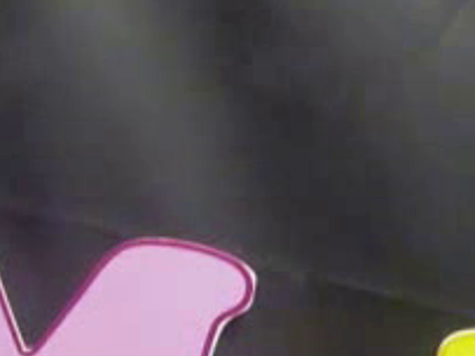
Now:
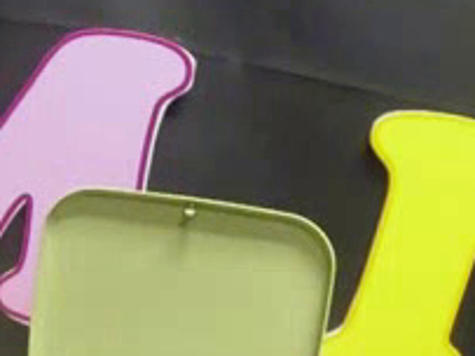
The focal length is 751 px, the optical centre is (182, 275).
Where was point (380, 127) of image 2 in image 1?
[447, 348]
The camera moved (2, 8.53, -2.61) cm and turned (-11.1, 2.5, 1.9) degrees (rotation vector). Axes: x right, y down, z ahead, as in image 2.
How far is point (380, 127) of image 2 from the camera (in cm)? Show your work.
In image 1: (447, 348)
Lens distortion: too large to triangulate
Depth ≈ 62.7 cm
